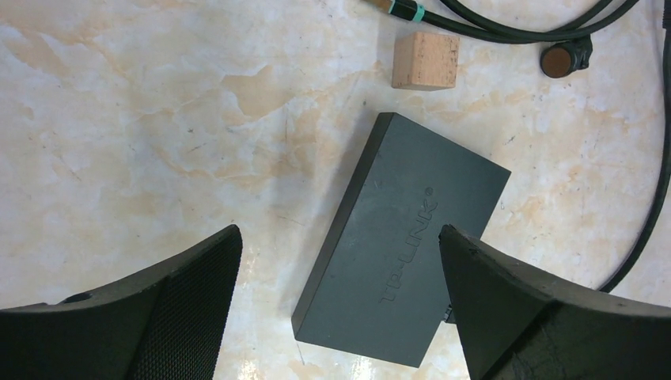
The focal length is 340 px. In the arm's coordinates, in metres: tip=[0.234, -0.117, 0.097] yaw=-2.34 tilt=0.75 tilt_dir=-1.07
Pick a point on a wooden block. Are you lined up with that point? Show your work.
Wooden block: pixel (427, 51)
Spot straight below the gripper: (307, 199)
Gap right in the picture ≈ 0.067 m
Gap up in the picture ≈ 0.092 m
Picture right, in the arm's axes = (cos(yaw), sin(yaw)) = (cos(-2.34), sin(-2.34)) = (-0.696, -0.718)
Picture up, in the arm's axes = (-sin(yaw), cos(yaw)) = (0.718, -0.696)
Move = gap right × picture right + gap up × picture up = 0.067 × (-0.696, -0.718) + 0.092 × (0.718, -0.696) = (0.019, -0.112) m
Target = tip + move = (0.234, -0.117) + (0.019, -0.112) = (0.253, -0.229) m
Distance to move = √(0.019² + (-0.112)²) = 0.114 m
Lined up (within 0.02 m)? 0.114 ≥ 0.02, so no
